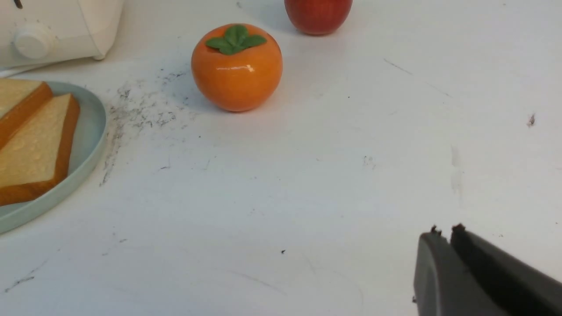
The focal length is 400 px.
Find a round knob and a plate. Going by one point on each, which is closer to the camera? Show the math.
Round knob: pixel (34, 37), depth ≈ 37.9 cm
Plate: pixel (18, 213), depth ≈ 27.2 cm
Depths: 27.2 < 37.9
Answer: plate
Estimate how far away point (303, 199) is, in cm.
29.0
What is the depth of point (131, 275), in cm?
25.0
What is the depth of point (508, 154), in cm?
31.6
